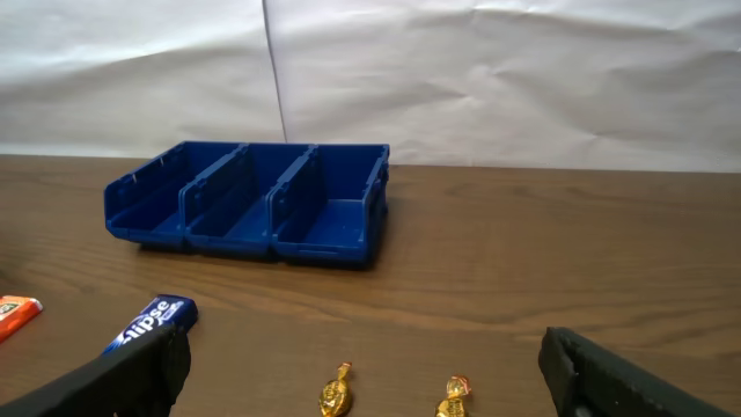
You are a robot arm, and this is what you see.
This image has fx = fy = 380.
For alignment with the blue three-compartment tray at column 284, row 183, the direction of travel is left.
Measured from the camera, the blue three-compartment tray is 394 mm away.
